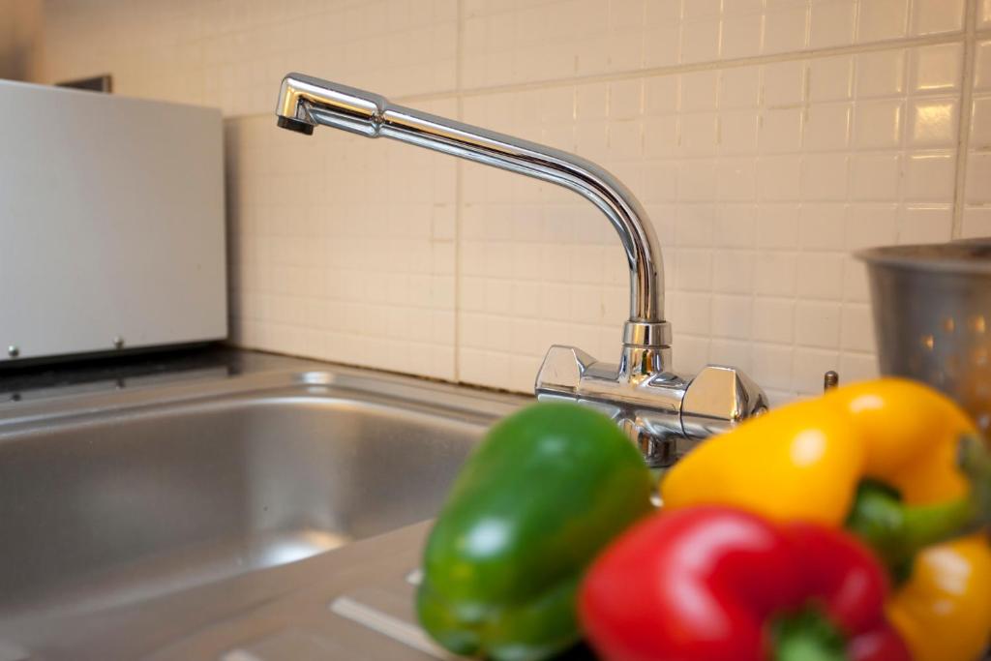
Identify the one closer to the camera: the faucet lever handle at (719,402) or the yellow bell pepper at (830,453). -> Closer: the yellow bell pepper
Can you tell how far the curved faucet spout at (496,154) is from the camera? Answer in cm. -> The curved faucet spout at (496,154) sits about 66.8 centimetres away.
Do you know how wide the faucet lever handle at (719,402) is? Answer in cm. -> 4.1 centimetres wide.
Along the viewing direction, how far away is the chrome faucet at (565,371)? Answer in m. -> I'd say 0.721 metres.
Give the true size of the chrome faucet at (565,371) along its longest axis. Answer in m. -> Around 0.288 metres, longest side.
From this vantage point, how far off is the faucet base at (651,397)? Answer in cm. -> Close to 67.9 centimetres.
